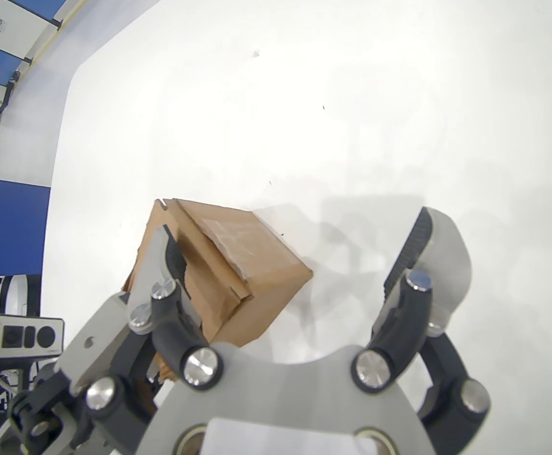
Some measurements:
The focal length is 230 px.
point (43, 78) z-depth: 286.3 cm
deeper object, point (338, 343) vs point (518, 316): point (338, 343)
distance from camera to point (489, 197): 12.9 cm
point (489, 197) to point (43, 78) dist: 468.5 cm
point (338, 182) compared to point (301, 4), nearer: point (338, 182)
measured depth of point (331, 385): 5.7 cm
